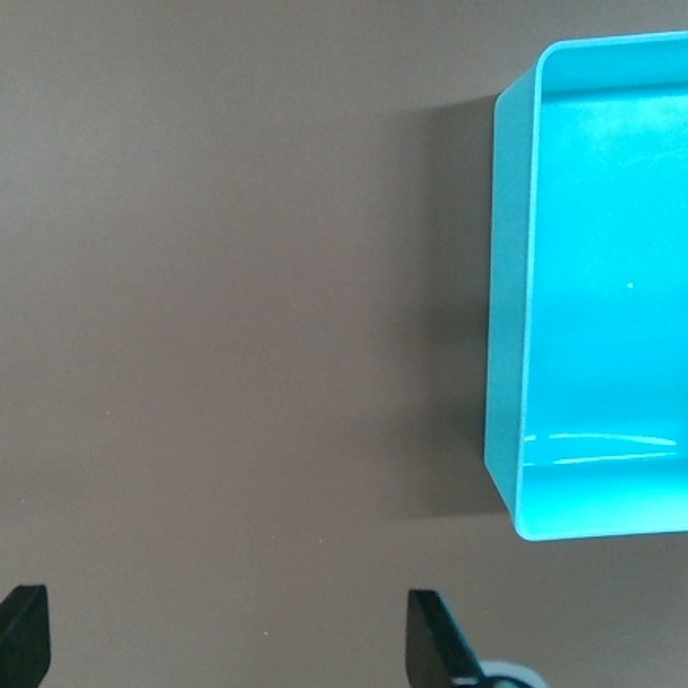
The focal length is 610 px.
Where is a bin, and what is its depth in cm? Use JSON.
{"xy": [505, 316], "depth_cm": 45.0}
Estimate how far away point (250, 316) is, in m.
0.492
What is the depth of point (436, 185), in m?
0.463
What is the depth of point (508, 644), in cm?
57.7
